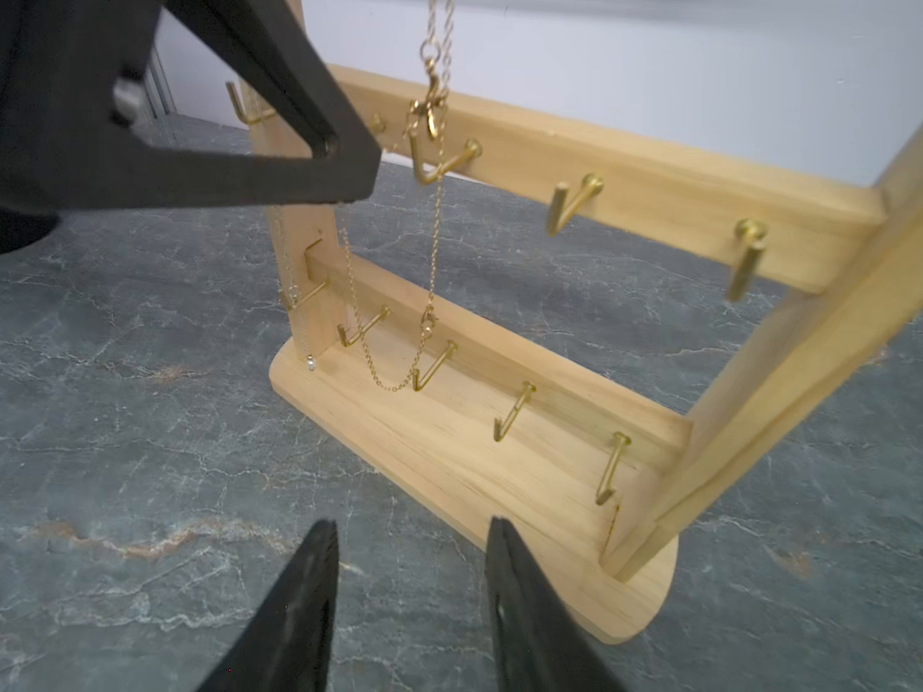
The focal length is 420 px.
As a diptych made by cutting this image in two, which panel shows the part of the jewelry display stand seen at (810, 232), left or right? right
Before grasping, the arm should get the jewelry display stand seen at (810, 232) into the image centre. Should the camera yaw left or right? right
